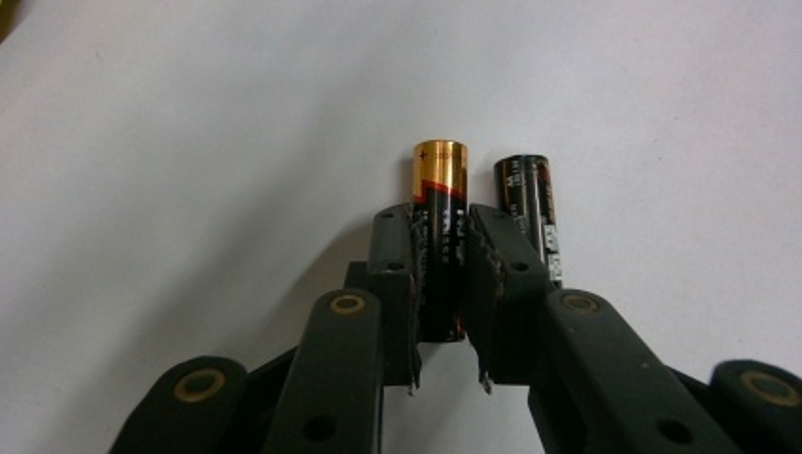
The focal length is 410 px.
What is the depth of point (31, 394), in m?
0.10
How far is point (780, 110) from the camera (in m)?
0.12
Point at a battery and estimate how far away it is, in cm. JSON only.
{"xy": [441, 156], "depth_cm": 9.0}
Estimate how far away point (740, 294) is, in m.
0.11
